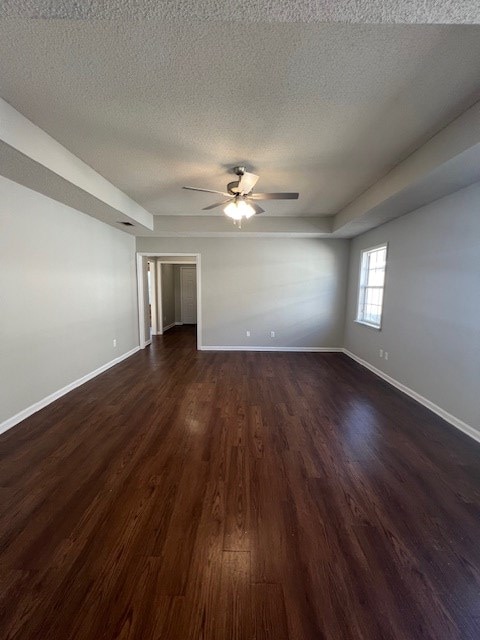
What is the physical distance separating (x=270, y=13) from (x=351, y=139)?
157cm

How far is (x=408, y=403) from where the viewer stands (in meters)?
3.17

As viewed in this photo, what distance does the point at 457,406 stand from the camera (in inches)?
104

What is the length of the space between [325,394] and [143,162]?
3476 mm

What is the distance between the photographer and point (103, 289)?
13.9ft

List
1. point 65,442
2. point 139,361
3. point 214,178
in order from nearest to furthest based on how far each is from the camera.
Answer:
point 65,442, point 214,178, point 139,361

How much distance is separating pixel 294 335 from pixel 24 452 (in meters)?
4.62

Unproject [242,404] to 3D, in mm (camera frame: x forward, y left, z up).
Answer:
(3107, -30, -1012)

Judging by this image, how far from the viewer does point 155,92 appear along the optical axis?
175 centimetres

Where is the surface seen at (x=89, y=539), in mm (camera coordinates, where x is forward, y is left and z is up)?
(1417, 822, -1199)

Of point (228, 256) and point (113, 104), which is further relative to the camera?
point (228, 256)

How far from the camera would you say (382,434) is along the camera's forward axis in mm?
2508

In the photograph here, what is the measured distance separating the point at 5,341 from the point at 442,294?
15.0 ft

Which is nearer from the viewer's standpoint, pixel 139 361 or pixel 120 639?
pixel 120 639

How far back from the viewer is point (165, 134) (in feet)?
7.30

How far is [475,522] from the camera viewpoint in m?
1.56

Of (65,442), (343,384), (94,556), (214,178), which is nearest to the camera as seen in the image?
(94,556)

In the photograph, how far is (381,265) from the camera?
14.5 ft

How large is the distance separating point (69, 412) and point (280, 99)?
11.6ft

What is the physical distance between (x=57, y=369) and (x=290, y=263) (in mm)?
4374

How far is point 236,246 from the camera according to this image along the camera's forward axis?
538 centimetres

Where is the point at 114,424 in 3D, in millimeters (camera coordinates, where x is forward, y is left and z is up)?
(2646, 1280, -1066)

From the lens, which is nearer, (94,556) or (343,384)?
(94,556)
